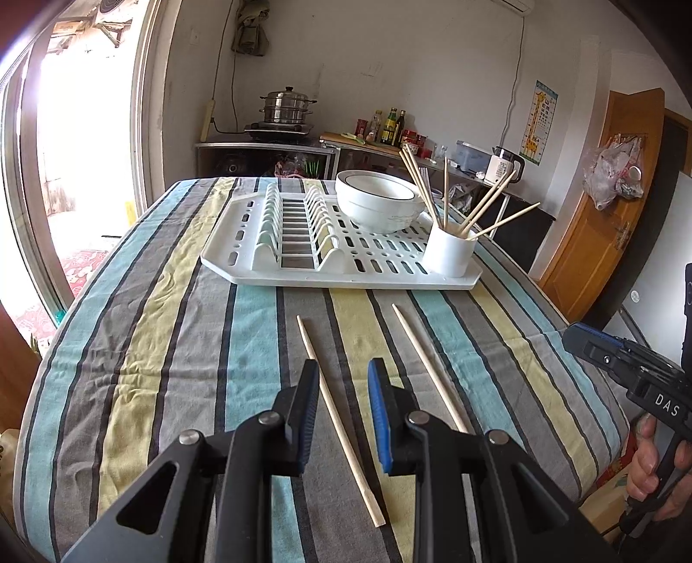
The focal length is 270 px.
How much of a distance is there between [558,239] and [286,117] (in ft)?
7.099

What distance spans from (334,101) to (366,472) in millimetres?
1769

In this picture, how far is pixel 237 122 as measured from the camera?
4.586ft

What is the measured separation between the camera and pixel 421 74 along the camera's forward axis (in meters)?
1.174

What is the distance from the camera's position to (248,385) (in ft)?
0.627

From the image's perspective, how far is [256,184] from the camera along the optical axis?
1.768ft

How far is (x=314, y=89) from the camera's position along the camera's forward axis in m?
1.263

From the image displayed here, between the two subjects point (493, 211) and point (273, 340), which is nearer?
point (273, 340)

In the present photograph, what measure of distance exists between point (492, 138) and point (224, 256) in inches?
75.88

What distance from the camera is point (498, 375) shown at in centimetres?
24.0

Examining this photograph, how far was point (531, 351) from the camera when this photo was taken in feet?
0.908

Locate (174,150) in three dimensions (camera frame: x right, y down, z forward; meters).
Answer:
(-0.760, -0.667, 0.896)

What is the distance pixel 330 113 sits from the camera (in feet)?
4.474

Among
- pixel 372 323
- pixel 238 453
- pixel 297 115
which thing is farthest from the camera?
pixel 297 115

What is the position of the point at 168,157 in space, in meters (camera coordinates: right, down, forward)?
(-0.770, -0.622, 0.871)

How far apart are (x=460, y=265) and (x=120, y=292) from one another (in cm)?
43.6

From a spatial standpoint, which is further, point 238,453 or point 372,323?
point 372,323

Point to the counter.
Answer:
(173, 347)
